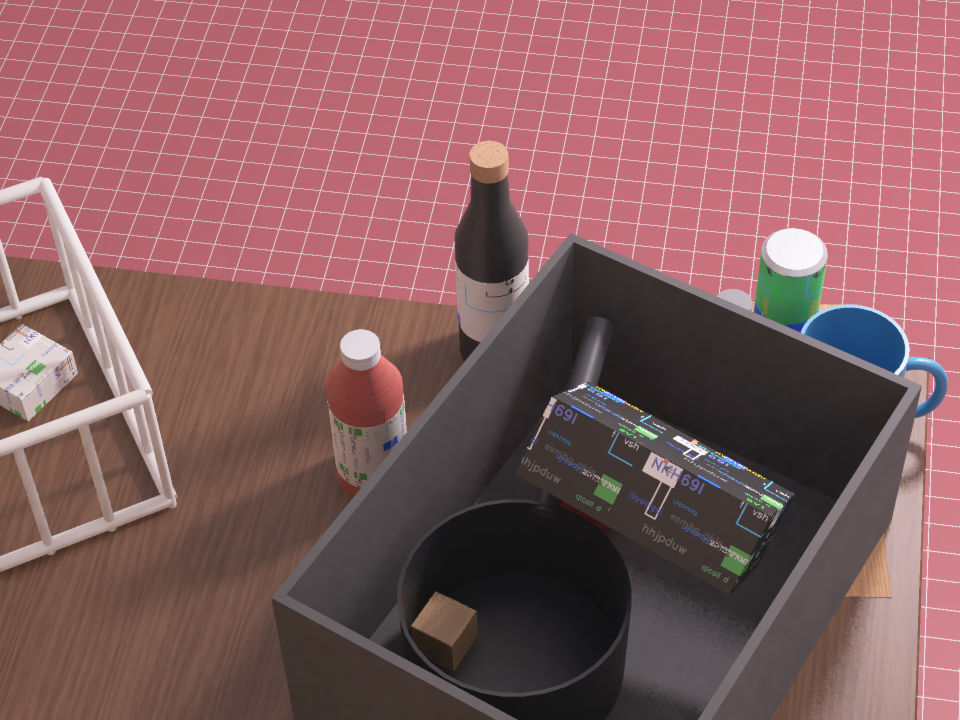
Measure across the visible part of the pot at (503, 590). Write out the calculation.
Physical span ~ 17.5 cm
Edge pixels: (417, 543), (625, 656)
Span in pixels = sqrt((625 - 417)**2 + (656 - 543)**2) = 237 px
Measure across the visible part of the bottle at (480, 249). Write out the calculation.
Physical span ~ 5.8 cm
Edge pixels: (455, 251), (527, 248)
Span in pixels = sqrt((527 - 455)**2 + (251 - 248)**2) = 72 px
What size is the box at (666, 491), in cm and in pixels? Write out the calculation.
Physical span ~ 18.2 cm
Edge pixels: (539, 423), (766, 546)
Span in pixels = sqrt((766 - 539)**2 + (546 - 423)**2) = 258 px
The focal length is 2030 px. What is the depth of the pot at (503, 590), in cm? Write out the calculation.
Distance from the camera = focal length * physical span / span in pixels = 2030 * 17.5 / 237 = 149.9 cm
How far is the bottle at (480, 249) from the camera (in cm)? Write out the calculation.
Distance from the camera = focal length * physical span / span in pixels = 2030 * 5.8 / 72 = 163.5 cm
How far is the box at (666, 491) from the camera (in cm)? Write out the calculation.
Distance from the camera = focal length * physical span / span in pixels = 2030 * 18.2 / 258 = 143.2 cm
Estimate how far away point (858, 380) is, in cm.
151.3
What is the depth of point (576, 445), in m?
1.43
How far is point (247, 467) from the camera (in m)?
1.67
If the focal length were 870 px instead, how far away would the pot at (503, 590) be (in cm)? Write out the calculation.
Distance from the camera = focal length * physical span / span in pixels = 870 * 17.5 / 237 = 64.2 cm
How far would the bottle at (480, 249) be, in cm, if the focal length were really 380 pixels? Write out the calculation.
Distance from the camera = focal length * physical span / span in pixels = 380 * 5.8 / 72 = 30.6 cm
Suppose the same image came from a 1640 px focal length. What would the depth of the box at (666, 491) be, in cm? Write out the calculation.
Distance from the camera = focal length * physical span / span in pixels = 1640 * 18.2 / 258 = 115.7 cm
